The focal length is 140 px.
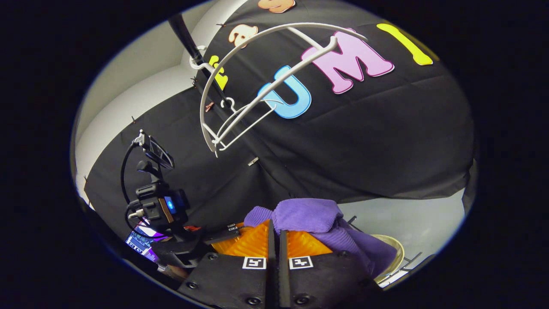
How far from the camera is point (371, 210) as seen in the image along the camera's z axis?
0.720 meters

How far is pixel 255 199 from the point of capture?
1.041 metres

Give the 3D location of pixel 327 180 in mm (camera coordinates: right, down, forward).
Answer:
(365, 185, 906)

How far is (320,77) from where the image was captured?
18.71 inches

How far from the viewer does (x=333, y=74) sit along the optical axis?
0.429 meters

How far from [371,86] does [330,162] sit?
0.535 meters

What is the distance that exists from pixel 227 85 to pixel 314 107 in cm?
64.7

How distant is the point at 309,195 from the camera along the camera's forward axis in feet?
3.546

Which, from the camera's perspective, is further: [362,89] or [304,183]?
[304,183]

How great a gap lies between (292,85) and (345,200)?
37.74 inches

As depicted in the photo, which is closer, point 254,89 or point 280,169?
point 254,89

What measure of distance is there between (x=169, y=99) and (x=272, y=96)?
1.049 meters

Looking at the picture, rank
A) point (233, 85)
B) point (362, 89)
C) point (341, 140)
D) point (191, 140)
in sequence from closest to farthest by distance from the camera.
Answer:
point (362, 89) < point (341, 140) < point (233, 85) < point (191, 140)

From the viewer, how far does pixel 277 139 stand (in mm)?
898

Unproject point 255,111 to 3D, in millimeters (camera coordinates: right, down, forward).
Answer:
(-131, -348, 851)

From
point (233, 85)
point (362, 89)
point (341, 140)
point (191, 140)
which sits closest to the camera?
point (362, 89)

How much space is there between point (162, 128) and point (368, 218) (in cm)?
178.7

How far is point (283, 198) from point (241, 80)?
3.607 ft

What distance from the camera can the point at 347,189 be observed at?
849 mm

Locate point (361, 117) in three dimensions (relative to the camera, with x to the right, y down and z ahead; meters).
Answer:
(0.381, -0.200, 0.492)

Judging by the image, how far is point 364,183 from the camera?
0.707m

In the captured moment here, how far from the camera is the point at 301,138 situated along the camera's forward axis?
30.58 inches

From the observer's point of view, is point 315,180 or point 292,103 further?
point 315,180
